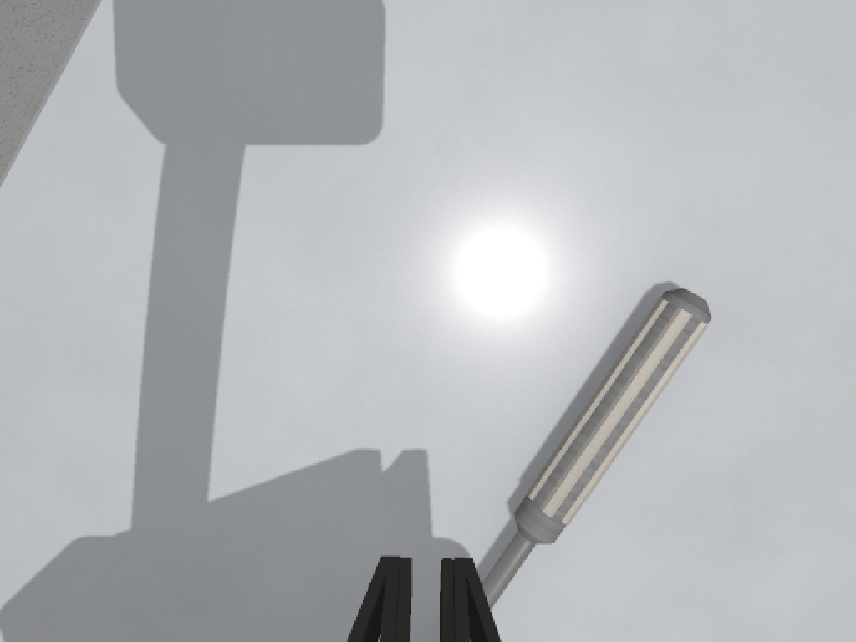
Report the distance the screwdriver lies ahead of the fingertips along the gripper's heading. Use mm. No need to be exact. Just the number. 38
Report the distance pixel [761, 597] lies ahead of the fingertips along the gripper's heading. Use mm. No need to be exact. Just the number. 34
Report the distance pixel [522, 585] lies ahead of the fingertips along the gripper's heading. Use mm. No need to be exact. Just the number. 33
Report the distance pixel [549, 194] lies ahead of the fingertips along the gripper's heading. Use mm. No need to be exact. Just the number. 68
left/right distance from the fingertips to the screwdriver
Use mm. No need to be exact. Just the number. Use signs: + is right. +43
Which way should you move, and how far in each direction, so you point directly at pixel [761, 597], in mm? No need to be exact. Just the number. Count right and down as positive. +98, +53
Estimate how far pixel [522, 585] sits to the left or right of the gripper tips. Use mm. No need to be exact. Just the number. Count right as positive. +27
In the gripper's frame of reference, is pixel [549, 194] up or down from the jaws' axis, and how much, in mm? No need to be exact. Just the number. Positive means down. -57
